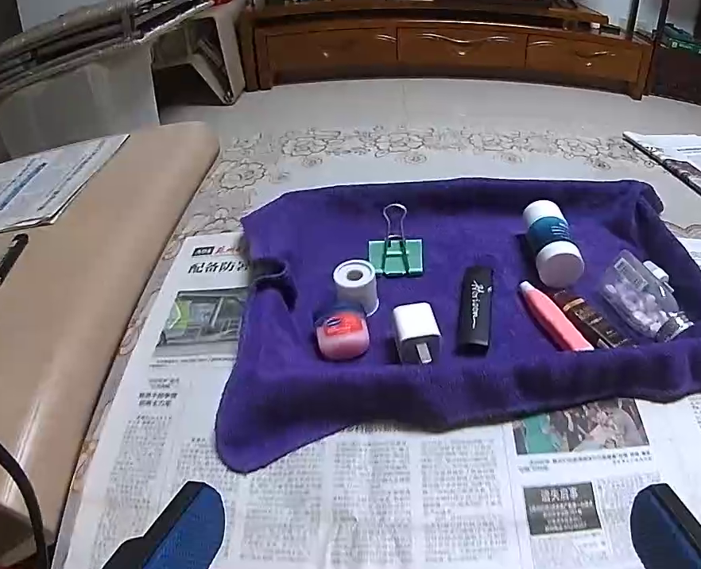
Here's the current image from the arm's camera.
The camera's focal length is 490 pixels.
**Question:** What's the distance from my viewpoint to pixel (350, 199)? Use cm. Round it.
**Answer:** Close to 42cm.

**Question:** Give an estimate of the distance between pixel (16, 396) and pixel (350, 199). Use cm. Round it.
**Answer:** That's roughly 31cm.

**Question:** Along the optical axis, what's the offset from pixel (143, 231) to pixel (254, 105)? Use cm. Round it.
**Answer:** About 153cm.

**Question:** Is pixel (690, 47) nearer to the point the photo was taken from than pixel (221, 303)? Answer yes or no.
**Answer:** No

**Question:** distance camera pixel (582, 524)
Use cm. Round it.
**Answer:** Pixel (582, 524) sits about 22cm away.

**Question:** Report the depth value at pixel (16, 396). Use cm. Round it.
**Answer:** The depth is 27cm.

**Question:** How distant is pixel (143, 231) from pixel (582, 524)? Use cm. Round it.
**Answer:** 41cm

**Question:** Pixel (221, 303) and pixel (254, 105): distance? Use cm. Round it.
**Answer:** approx 177cm

